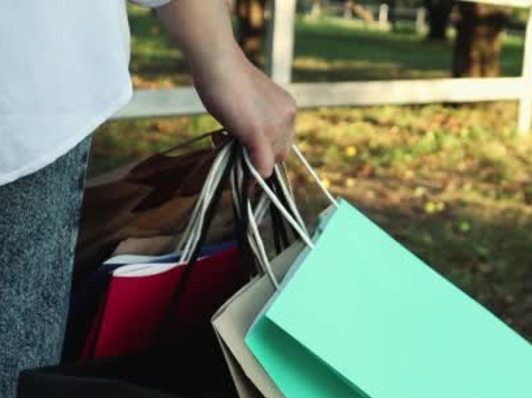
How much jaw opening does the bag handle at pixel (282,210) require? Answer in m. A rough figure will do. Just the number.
0.1
